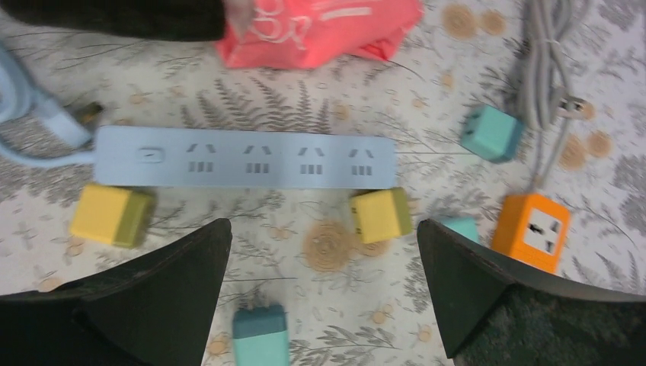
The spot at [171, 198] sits 26.7 cm from the camera.
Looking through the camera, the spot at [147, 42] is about 27.5 cm away.
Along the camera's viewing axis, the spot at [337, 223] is 29.2 cm out.
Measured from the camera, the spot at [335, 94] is 30.4 cm away.
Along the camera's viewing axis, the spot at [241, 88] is 28.7 cm out.
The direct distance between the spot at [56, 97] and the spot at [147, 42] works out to 8.2 cm.
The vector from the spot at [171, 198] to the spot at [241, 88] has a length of 11.1 cm.
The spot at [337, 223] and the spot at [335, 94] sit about 11.8 cm from each other.
